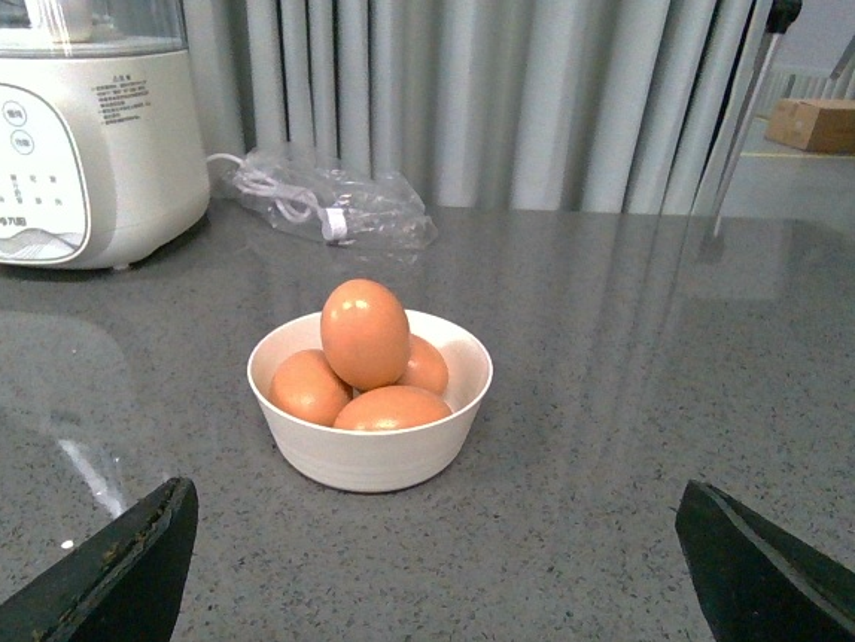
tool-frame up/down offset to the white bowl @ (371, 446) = 0.085m down
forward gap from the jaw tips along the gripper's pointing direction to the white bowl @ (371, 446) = 0.124m
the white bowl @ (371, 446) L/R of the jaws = left
